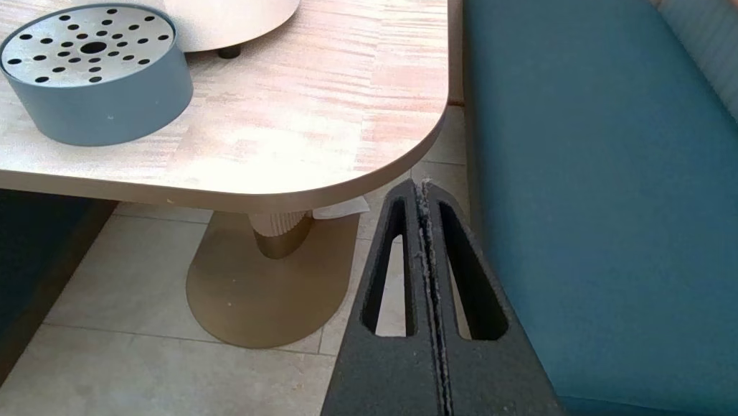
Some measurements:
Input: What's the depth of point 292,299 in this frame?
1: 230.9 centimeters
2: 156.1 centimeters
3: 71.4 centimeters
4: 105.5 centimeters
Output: 4
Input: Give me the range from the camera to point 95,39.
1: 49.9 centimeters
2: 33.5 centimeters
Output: 2
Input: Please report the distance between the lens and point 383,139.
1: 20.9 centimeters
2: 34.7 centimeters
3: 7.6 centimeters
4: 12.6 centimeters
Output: 2
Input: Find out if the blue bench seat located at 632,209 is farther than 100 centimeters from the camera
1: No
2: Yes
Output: 1
